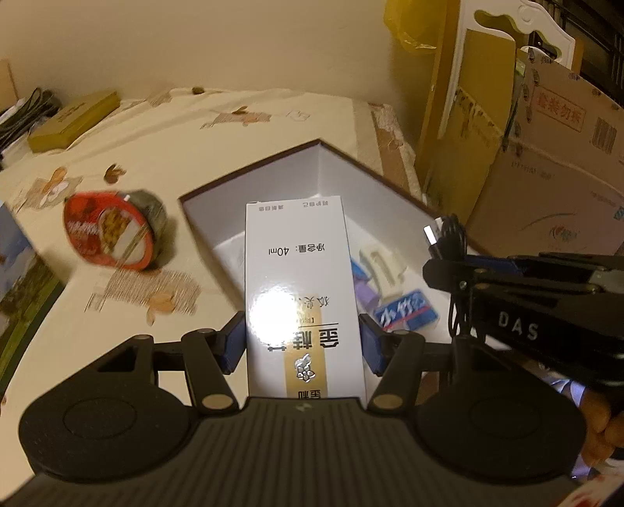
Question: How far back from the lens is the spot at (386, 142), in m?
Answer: Roughly 0.669 m.

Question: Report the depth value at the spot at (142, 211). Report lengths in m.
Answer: Roughly 0.369 m.

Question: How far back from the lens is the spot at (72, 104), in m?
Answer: Roughly 0.878 m.

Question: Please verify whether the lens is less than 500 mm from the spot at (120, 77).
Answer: Nope.

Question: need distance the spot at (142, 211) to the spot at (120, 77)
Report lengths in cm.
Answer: Roughly 100.1 cm.

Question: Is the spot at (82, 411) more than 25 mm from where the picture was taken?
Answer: Yep.

